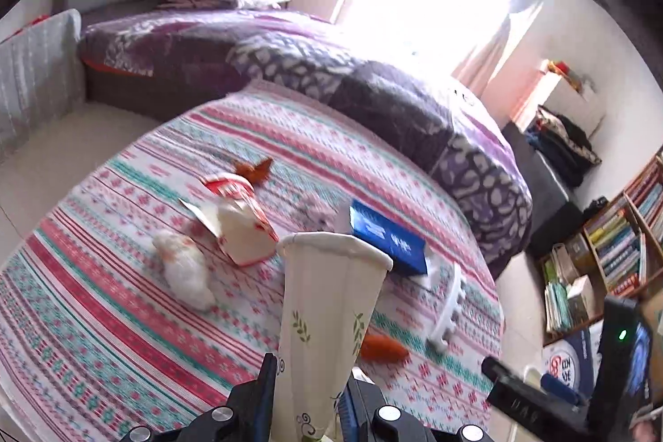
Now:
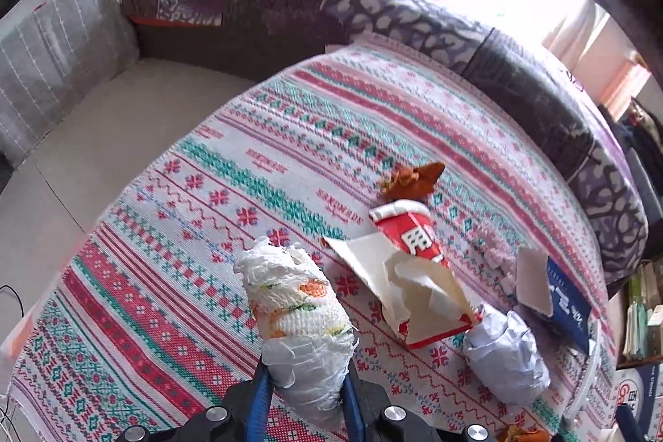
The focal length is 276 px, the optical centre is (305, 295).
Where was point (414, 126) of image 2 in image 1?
[265, 142]
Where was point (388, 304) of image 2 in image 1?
[217, 235]
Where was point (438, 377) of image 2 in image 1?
[265, 288]
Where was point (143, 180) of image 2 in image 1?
[85, 182]
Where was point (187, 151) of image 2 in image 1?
[113, 165]
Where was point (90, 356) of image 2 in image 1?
[38, 286]
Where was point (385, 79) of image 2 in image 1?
[254, 113]
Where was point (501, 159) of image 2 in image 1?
[339, 156]
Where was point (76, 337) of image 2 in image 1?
[29, 276]
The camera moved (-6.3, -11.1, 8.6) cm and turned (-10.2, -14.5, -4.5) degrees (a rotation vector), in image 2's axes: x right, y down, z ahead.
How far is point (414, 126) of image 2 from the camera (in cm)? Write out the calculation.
In image 1: (265, 142)
Lens distortion: too large to triangulate
Depth ≈ 22.5 cm
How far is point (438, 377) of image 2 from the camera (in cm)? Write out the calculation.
In image 1: (265, 288)
Lens distortion: too large to triangulate
Depth ≈ 17.0 cm
